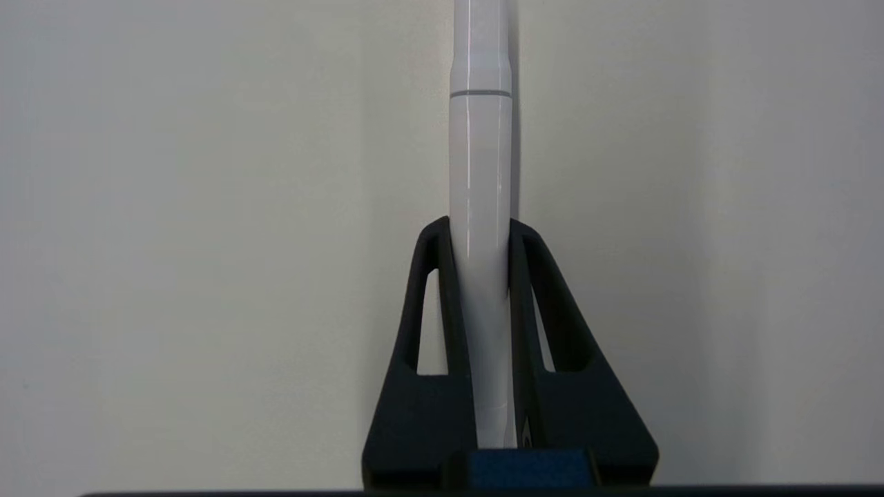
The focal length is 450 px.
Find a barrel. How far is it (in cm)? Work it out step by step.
Pixel: (480, 158)
Edges: (450, 224), (509, 223)
Size in pixels = √((509 - 450)² + (224 - 223)²) = 59 px
Actual size ≈ 1.6 cm
Depth = focal length × actual size / size in pixels = 450 × 1.6 / 59 = 12.2 cm
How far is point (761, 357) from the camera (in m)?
0.124
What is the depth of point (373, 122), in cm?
14.6
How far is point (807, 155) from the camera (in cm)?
12.2
